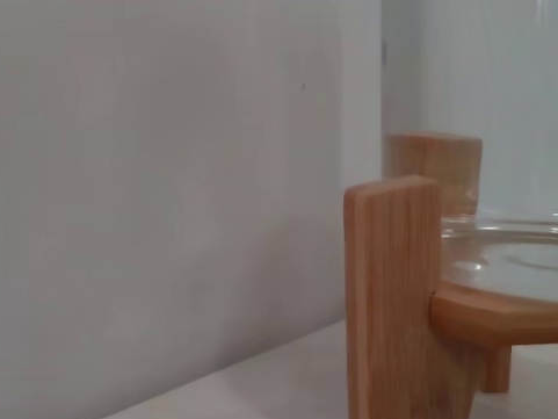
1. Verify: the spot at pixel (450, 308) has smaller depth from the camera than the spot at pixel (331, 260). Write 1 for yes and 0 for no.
1
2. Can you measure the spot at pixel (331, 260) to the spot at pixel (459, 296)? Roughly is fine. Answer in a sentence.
Measured point to point, the spot at pixel (331, 260) and the spot at pixel (459, 296) are 237mm apart.
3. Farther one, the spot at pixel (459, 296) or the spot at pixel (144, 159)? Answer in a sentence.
Between the spot at pixel (459, 296) and the spot at pixel (144, 159), the greater distance from the camera belongs to the spot at pixel (144, 159).
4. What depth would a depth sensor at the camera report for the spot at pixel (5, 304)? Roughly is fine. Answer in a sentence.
From the lens, the spot at pixel (5, 304) is about 342mm away.
